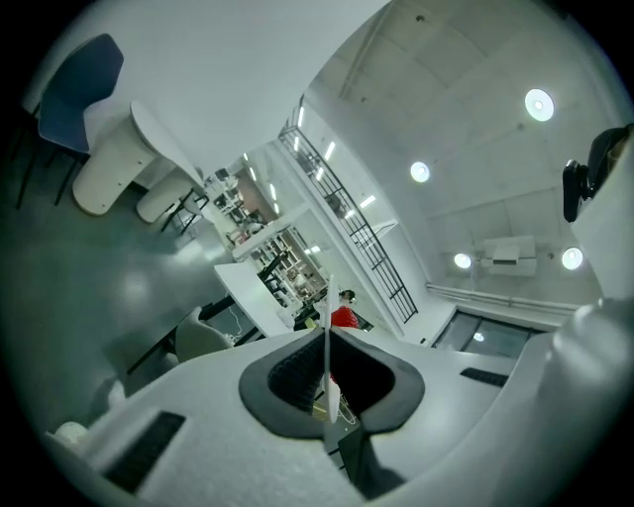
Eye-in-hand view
The estimated depth of the point at <347, 124> from the camera is 449 centimetres.
The estimated depth of the point at <241, 258> from the camera is 398 centimetres.
The z-distance from the camera to the point at <434, 176> is 394 centimetres.
The depth of the point at <350, 201> is 504 centimetres.
